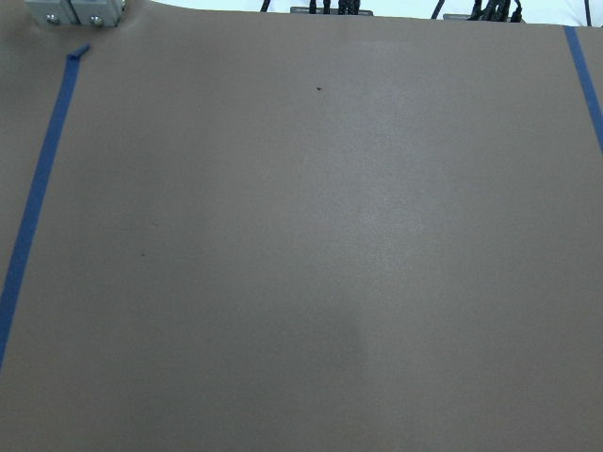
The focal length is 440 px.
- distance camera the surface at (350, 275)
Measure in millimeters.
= 271
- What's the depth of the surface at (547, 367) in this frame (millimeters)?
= 255
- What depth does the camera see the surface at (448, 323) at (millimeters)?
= 263
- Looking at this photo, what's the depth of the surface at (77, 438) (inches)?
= 8.9
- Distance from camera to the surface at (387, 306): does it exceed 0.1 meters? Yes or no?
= Yes
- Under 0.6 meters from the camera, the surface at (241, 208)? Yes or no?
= Yes
